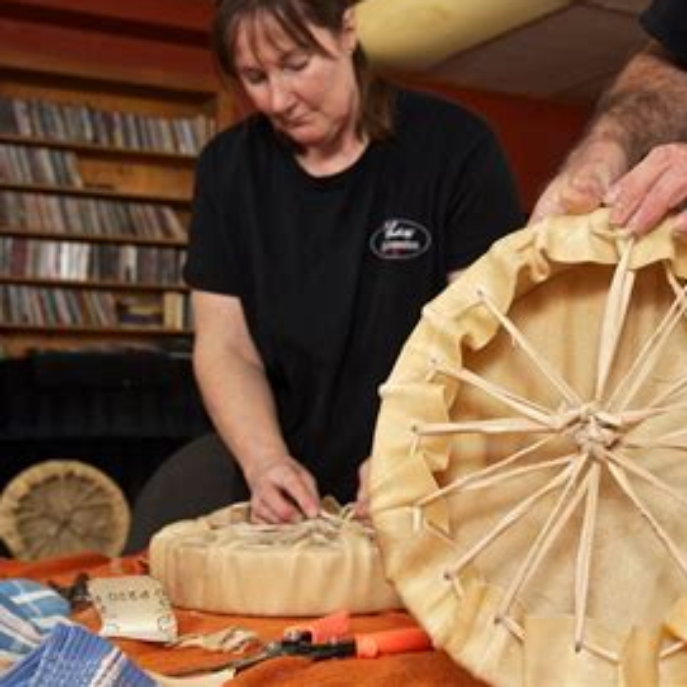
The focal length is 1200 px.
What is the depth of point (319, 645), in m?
0.985
